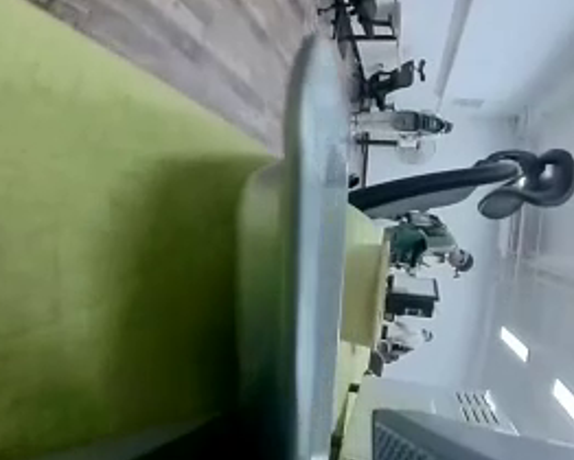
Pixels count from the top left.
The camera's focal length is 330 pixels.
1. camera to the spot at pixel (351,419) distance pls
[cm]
around 42.5 cm
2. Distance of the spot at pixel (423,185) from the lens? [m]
around 0.536 m
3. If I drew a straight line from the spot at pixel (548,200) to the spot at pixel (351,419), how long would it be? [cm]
around 53.4 cm
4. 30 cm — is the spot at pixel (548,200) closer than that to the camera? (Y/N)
N
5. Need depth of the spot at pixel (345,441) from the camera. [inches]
around 14.6 in
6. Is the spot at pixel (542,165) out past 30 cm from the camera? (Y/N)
Y
